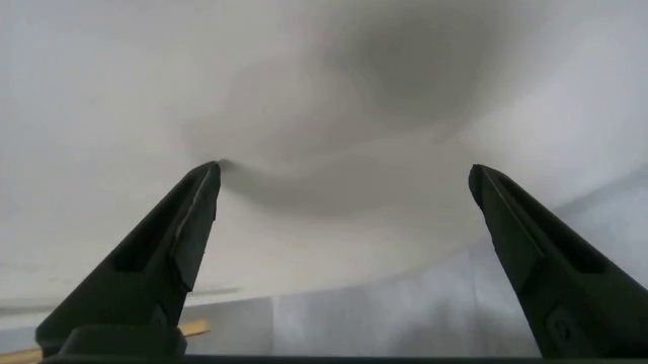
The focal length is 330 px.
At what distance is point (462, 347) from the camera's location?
62.2 centimetres

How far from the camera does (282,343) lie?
0.888 meters

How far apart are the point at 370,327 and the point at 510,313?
30.2 centimetres

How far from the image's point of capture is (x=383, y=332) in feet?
2.409

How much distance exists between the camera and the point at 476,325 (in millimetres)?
613

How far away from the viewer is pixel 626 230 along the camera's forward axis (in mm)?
497

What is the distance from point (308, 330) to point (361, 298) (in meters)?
0.188

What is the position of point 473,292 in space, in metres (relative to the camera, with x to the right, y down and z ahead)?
(0.285, 0.211, 0.626)

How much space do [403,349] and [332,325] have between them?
193 mm

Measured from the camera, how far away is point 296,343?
0.878m

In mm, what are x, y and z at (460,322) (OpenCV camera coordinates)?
(263, 270, 633)

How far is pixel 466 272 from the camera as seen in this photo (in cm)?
64.1

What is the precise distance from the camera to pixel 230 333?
79.0 centimetres

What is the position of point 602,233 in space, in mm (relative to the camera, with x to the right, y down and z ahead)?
(438, 81, 514)

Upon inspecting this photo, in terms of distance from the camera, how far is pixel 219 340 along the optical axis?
76.8 cm
